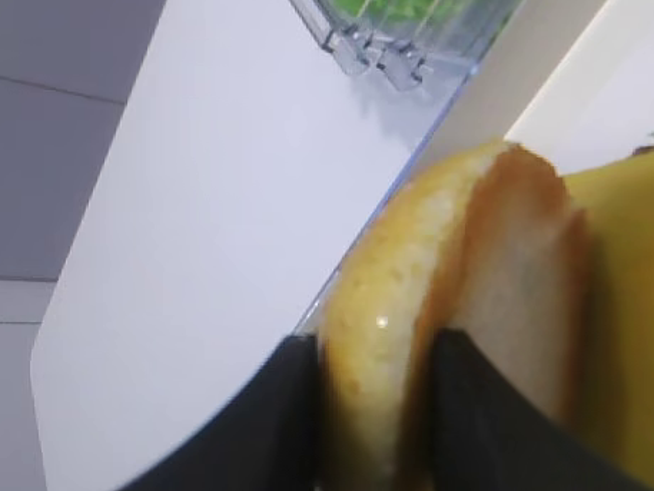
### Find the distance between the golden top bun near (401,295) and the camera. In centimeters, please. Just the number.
11.0

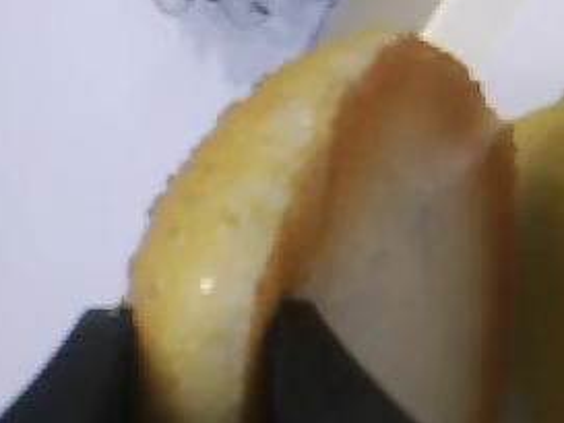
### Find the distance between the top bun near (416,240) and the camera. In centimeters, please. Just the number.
14.6

